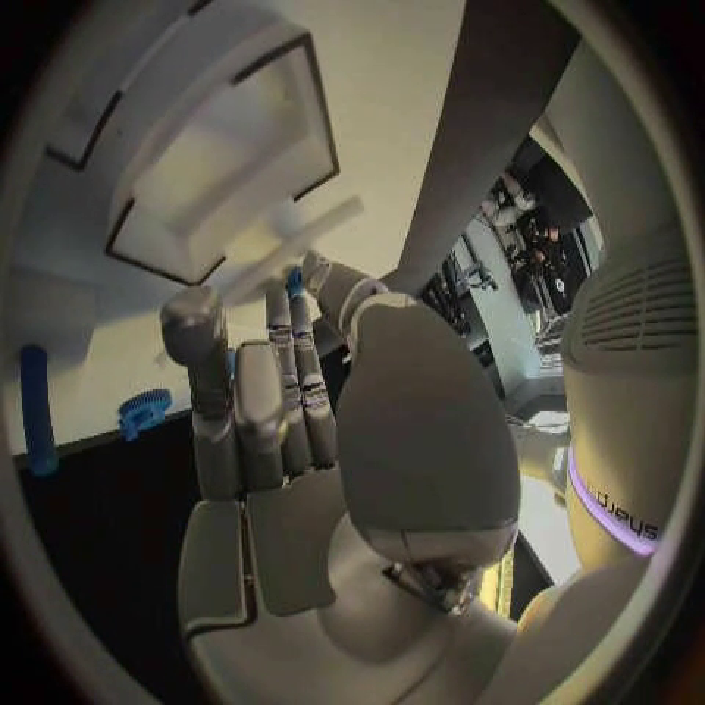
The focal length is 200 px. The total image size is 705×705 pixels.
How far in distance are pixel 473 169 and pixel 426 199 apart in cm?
5.5

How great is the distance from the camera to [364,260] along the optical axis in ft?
0.606

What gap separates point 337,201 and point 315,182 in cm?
4.1

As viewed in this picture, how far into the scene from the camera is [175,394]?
192 millimetres

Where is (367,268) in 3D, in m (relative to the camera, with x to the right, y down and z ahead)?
(0.022, -0.072, 0.203)

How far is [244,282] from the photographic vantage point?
0.365 feet

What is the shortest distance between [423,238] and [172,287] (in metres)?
0.251

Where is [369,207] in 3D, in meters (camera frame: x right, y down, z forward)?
(0.015, -0.076, 0.116)

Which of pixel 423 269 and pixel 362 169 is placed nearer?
pixel 362 169

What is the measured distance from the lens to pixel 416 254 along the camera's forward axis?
264mm

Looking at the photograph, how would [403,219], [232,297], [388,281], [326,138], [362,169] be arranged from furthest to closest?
[388,281] > [403,219] > [232,297] > [362,169] > [326,138]

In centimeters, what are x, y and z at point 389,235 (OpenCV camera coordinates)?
(3.9, -8.5, 16.7)

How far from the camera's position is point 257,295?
0.430 feet

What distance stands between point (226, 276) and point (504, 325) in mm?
3213

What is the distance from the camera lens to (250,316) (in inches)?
5.85

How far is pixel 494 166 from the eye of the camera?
13.2cm

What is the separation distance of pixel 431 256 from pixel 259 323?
11.36 inches

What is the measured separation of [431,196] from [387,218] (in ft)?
0.159

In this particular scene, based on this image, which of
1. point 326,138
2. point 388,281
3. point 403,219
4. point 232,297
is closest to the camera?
point 326,138

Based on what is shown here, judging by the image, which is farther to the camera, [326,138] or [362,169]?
[362,169]

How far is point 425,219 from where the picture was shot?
0.582ft

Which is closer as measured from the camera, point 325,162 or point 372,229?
point 325,162

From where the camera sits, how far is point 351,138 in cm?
6.6
